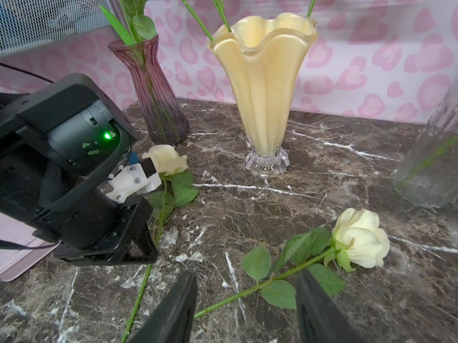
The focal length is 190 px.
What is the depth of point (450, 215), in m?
0.293
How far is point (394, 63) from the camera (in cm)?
43.2
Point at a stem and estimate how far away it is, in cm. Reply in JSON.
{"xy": [249, 291], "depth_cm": 25.3}
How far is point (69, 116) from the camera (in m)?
0.147
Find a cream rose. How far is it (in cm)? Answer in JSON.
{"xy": [356, 231], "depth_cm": 24.5}
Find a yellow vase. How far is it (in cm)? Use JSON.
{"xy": [260, 53], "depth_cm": 23.8}
